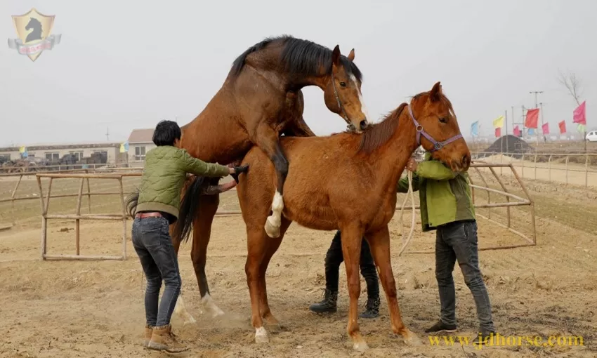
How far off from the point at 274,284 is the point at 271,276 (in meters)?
0.34

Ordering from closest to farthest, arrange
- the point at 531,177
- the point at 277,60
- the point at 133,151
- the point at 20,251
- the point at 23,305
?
the point at 277,60 → the point at 23,305 → the point at 20,251 → the point at 531,177 → the point at 133,151

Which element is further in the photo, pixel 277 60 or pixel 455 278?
pixel 455 278

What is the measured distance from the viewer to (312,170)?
4930 millimetres

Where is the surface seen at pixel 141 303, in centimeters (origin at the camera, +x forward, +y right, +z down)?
(648, -192, 152)

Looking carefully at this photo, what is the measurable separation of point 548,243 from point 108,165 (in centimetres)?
4176

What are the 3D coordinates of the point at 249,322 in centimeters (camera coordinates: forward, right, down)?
(563, -52, 153)

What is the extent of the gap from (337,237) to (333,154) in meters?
1.26

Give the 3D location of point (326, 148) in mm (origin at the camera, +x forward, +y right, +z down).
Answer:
(5023, 270, -290)

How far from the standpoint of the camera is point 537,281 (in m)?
6.64

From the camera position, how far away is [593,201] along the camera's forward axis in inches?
638

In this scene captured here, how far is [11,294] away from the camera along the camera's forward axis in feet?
23.1

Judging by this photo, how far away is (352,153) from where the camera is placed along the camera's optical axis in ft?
15.9

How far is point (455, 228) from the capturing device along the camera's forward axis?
4617 millimetres

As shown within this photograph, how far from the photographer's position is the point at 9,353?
4.35 metres

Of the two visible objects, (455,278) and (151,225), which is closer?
(151,225)

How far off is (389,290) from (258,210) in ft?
4.92

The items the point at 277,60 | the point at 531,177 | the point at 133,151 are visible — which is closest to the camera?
the point at 277,60

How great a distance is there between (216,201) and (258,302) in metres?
1.40

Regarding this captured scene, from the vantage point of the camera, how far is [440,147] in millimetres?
4453

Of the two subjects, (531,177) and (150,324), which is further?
(531,177)

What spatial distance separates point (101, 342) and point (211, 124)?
2331mm

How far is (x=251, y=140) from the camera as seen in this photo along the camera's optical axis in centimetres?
527
